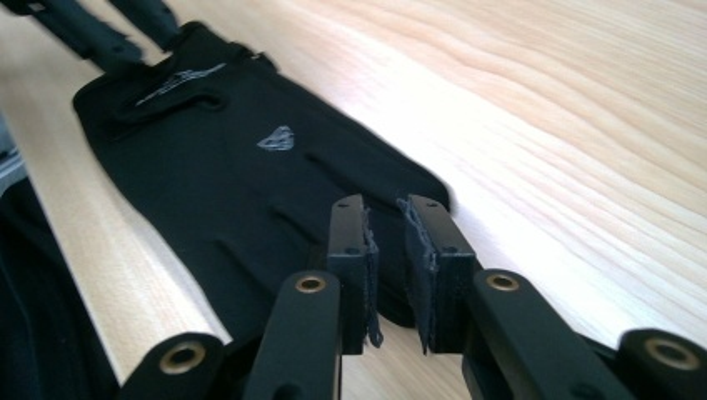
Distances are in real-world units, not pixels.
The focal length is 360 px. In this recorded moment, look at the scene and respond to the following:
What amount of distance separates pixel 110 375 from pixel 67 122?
15.9cm

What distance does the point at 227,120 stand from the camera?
0.191m

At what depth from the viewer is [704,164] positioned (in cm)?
15.6

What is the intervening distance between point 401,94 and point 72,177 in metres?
0.194

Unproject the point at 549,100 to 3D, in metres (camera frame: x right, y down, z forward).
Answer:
(0.100, -0.051, 0.182)

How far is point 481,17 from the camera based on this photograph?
21.7 centimetres

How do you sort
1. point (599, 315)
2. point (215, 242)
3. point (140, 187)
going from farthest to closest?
point (140, 187), point (215, 242), point (599, 315)

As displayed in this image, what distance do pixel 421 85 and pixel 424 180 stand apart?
6.5 cm

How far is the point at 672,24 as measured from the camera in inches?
7.61

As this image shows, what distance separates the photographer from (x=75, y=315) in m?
0.213

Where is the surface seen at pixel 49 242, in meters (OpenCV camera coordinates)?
(-0.208, 0.028, 0.246)

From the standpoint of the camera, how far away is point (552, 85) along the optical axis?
186mm

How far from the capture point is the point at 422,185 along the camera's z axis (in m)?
0.162

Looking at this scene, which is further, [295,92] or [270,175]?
[295,92]

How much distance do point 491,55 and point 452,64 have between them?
0.022 meters

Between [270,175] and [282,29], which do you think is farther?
[282,29]

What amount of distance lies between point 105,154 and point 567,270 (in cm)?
23.2

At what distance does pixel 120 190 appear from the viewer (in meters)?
0.185

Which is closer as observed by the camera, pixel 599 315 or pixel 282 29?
pixel 599 315

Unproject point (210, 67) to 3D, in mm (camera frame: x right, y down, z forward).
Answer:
(-82, -77, 209)

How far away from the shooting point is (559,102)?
0.181 metres

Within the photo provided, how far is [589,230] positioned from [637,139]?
0.055 meters

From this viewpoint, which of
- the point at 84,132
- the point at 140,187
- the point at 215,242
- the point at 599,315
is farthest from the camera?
the point at 84,132
